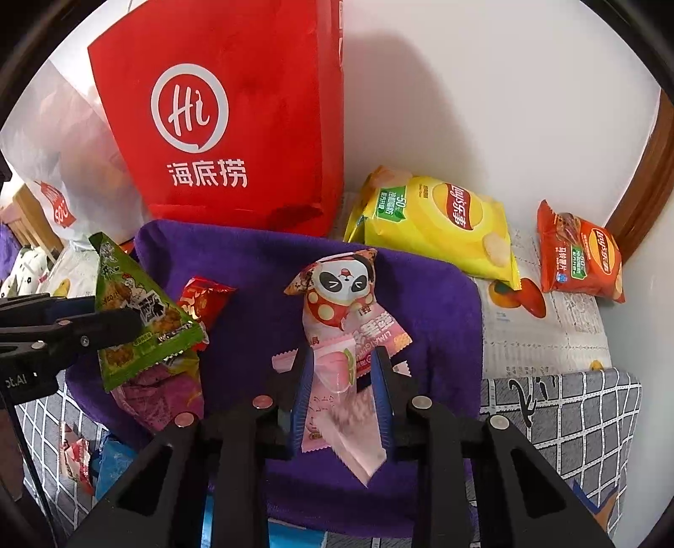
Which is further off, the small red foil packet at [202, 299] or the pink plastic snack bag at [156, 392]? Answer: the small red foil packet
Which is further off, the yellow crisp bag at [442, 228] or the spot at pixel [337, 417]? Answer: the yellow crisp bag at [442, 228]
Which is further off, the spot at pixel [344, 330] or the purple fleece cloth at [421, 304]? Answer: the purple fleece cloth at [421, 304]
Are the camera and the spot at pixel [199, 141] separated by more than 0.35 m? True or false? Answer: false
